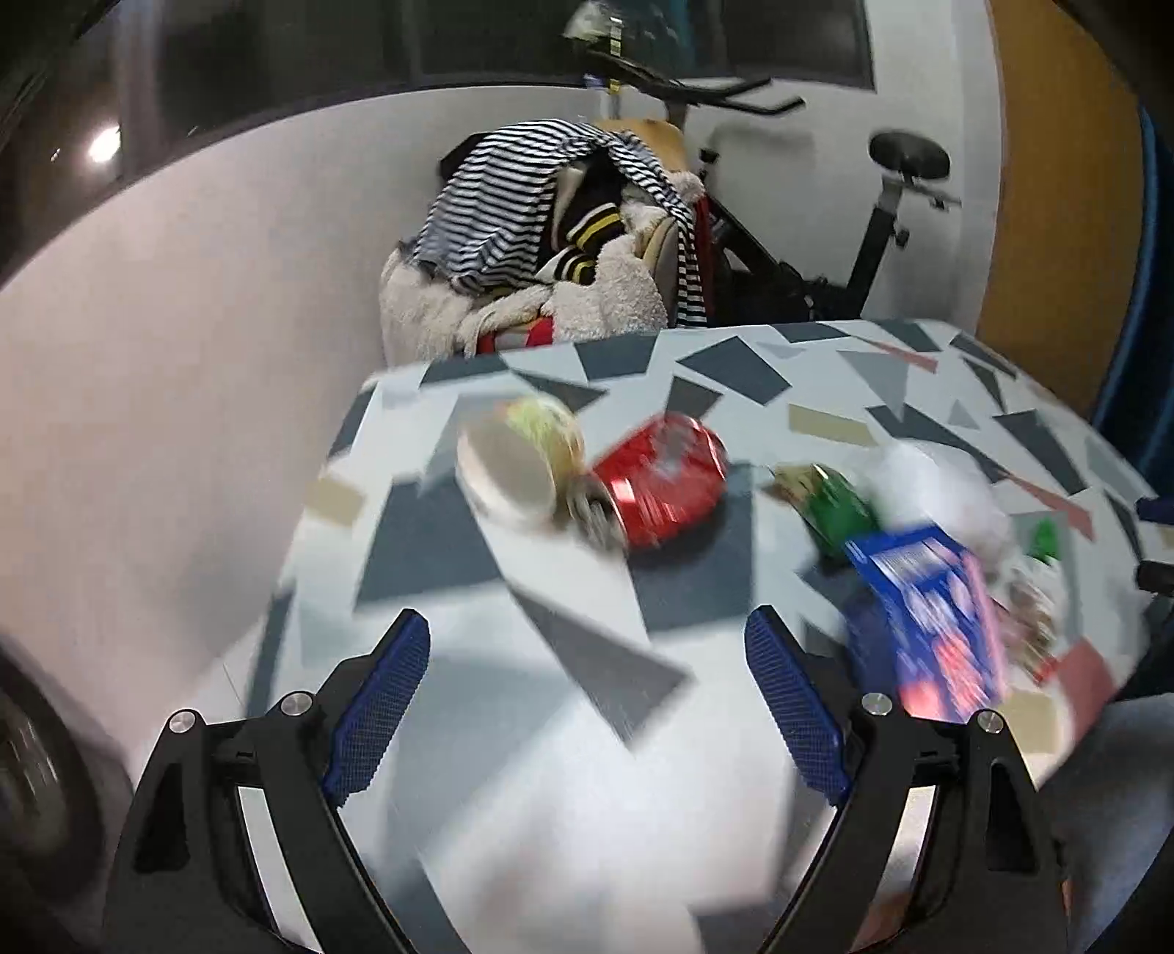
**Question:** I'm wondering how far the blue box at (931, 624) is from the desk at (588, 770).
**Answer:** ~181 mm

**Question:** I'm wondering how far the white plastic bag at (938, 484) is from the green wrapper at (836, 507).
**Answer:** ~74 mm

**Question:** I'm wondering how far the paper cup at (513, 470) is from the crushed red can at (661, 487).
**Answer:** ~100 mm

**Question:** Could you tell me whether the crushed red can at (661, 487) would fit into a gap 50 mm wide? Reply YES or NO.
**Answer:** NO

